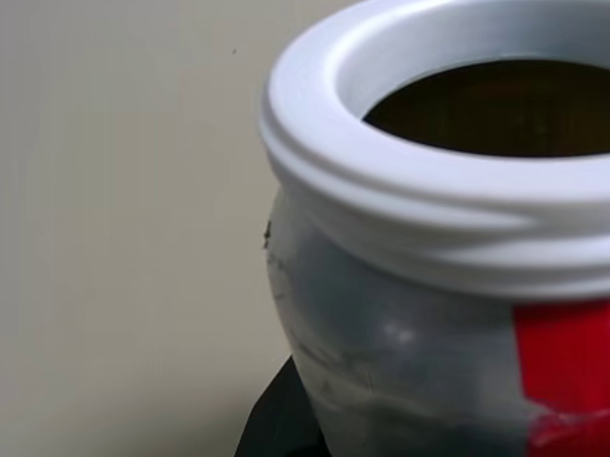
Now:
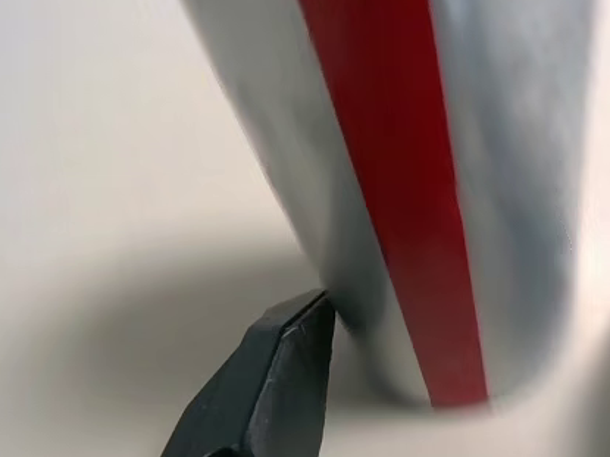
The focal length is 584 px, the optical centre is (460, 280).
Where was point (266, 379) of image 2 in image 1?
on the gripper
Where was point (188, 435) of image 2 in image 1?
on the gripper
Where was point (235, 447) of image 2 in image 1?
on the gripper
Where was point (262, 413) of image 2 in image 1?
on the gripper
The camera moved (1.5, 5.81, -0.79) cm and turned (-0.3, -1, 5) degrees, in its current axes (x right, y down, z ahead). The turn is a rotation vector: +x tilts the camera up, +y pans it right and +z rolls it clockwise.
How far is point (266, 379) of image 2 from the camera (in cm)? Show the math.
Same point in image 1: it moves with the camera, so can't triangulate
Depth by eye ≈ 8.9 cm
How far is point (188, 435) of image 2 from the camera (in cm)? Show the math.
Same point in image 1: it moves with the camera, so can't triangulate
Depth by eye ≈ 8.0 cm
